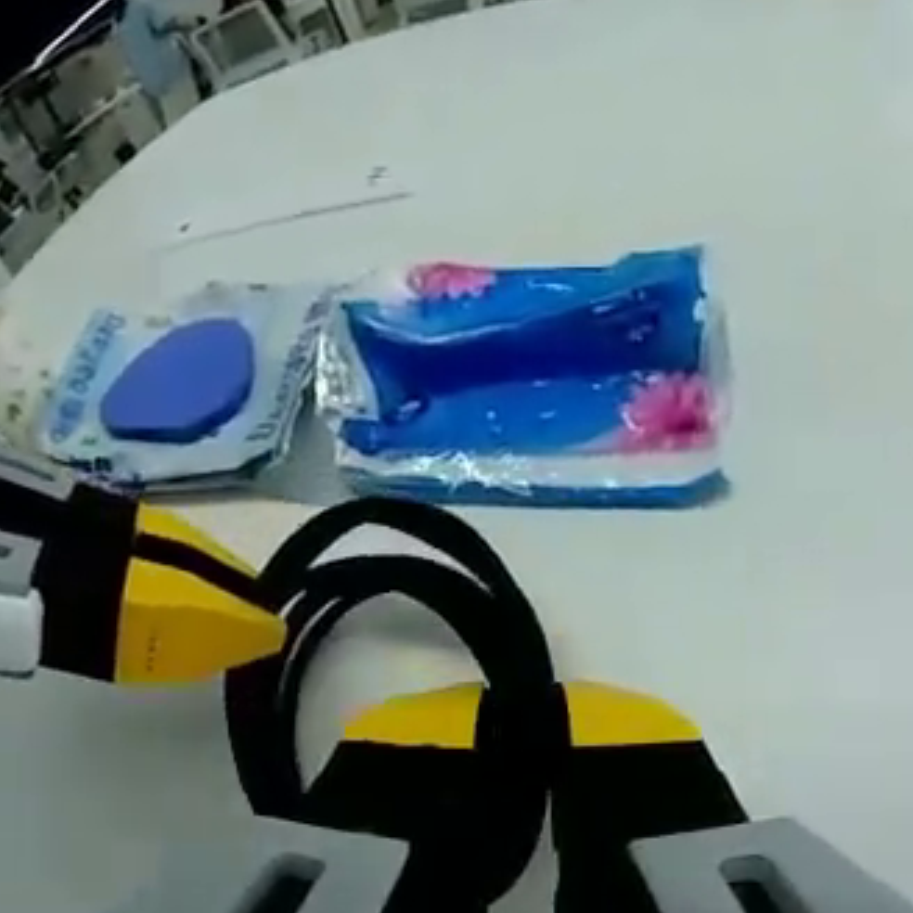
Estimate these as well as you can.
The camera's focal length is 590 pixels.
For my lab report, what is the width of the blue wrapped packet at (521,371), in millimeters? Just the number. 135
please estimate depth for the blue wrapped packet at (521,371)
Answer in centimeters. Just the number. 19.6
